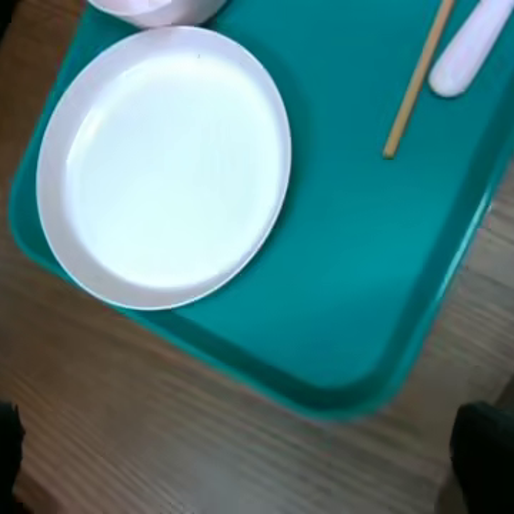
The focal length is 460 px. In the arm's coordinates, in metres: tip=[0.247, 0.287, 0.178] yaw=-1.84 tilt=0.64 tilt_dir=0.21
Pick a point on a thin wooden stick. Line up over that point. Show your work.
Thin wooden stick: pixel (419, 77)
Spot straight below the gripper: (340, 354)
Offset right in the image ~ 0.049 m
Offset up in the image ~ 0.157 m
Image right, in the arm's axes = (cos(yaw), sin(yaw)) = (cos(-1.84), sin(-1.84)) = (-0.266, -0.964)
Image up, in the arm's axes = (-sin(yaw), cos(yaw)) = (0.964, -0.266)
Move = offset right * image right + offset up * image up = 0.049 * (-0.266, -0.964) + 0.157 * (0.964, -0.266) = (0.138, -0.089) m
Target = tip + move = (0.247, 0.287) + (0.138, -0.089) = (0.385, 0.198) m
Distance to move = sqrt(0.138**2 + (-0.089)**2) = 0.164 m
Lined up before moving (within 0.02 m)? 0.164 >= 0.02, so no
